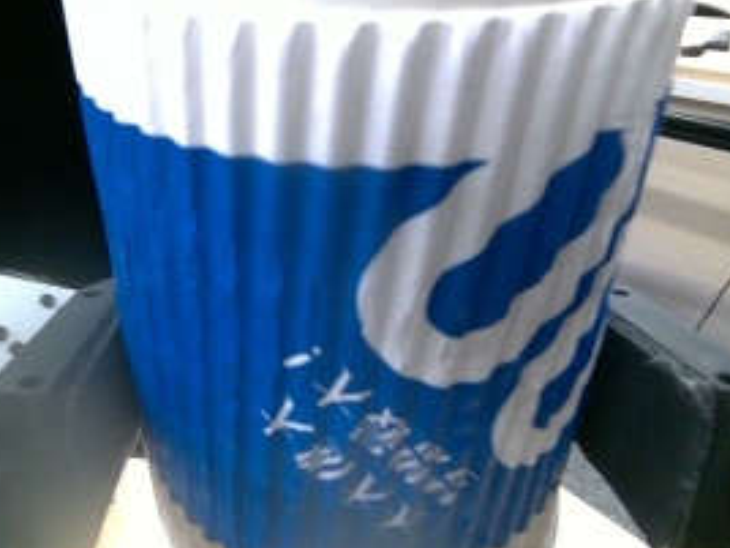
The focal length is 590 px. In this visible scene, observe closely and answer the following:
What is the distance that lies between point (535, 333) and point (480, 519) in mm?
25

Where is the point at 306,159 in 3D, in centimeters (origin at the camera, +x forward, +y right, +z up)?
(4.7, -0.5, 0.9)

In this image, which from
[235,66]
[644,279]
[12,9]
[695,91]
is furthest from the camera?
[644,279]

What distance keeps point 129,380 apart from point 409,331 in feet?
0.147

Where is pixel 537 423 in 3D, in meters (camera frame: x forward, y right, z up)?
(0.068, 0.019, -0.017)

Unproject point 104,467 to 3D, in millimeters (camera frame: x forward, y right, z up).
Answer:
(72, -33, -25)

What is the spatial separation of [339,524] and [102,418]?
0.032m

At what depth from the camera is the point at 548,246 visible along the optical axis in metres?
0.056

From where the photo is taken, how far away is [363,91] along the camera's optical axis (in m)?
0.044

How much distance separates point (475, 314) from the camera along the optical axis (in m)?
0.056

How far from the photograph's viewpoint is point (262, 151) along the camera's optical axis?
47mm

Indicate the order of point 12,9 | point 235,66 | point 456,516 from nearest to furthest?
point 235,66, point 456,516, point 12,9

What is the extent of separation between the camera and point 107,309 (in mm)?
78

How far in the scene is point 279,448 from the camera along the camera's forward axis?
6.1 centimetres

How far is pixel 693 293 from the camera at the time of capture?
158.4 cm

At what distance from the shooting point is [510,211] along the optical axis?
0.052 meters

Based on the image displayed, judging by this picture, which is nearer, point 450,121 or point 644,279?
point 450,121

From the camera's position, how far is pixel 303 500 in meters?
0.064

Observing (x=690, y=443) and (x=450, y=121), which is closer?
(x=450, y=121)

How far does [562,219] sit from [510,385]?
0.71 inches

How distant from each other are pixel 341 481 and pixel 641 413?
4.1 centimetres

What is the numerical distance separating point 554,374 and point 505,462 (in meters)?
0.011

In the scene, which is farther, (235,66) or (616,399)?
(616,399)
